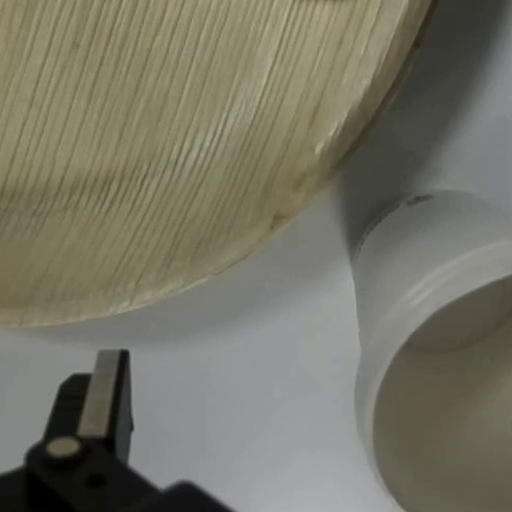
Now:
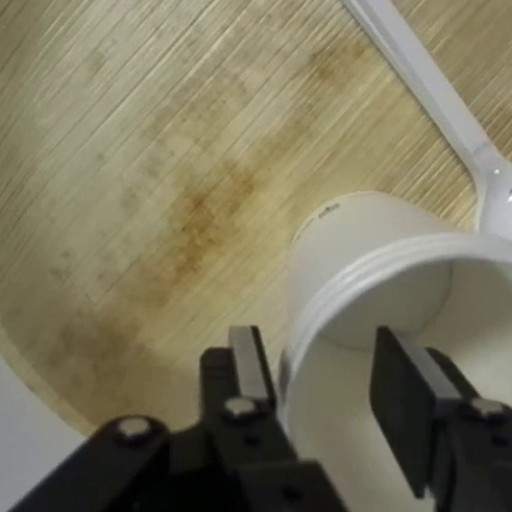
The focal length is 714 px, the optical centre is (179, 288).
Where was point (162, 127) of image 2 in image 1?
out of view
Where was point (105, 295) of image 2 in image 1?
out of view
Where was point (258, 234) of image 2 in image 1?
out of view
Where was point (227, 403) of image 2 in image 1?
on the gripper
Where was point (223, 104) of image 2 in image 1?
out of view
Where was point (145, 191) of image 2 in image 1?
out of view
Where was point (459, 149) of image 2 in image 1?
out of view
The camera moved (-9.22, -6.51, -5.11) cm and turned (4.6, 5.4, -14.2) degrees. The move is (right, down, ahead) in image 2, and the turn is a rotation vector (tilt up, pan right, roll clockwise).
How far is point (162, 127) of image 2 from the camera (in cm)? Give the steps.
Match in image 1: out of view, so can't triangulate
Estimated depth ≈ 24.8 cm
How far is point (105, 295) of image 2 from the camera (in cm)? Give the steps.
Match in image 1: out of view, so can't triangulate
Estimated depth ≈ 26.7 cm
